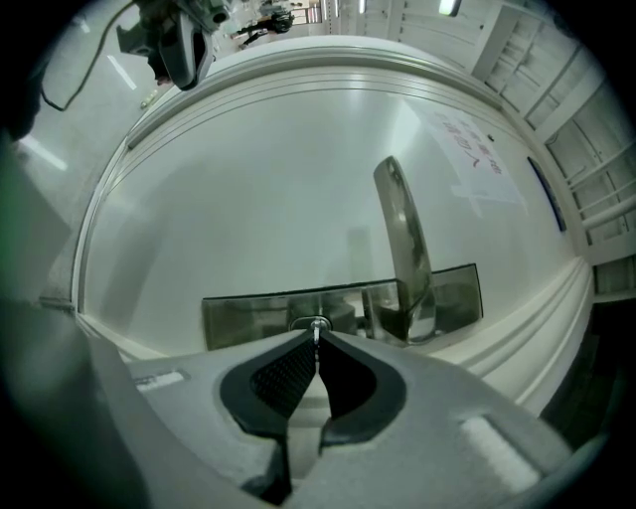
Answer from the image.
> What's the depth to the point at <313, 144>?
Approximately 192 millimetres.
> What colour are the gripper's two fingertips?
The gripper's fingertips are black.
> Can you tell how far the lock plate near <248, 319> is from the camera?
Approximately 134 millimetres.
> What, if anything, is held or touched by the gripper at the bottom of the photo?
A small metal key at the lock
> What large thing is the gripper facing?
The gripper is facing a closed door with a metal handle.
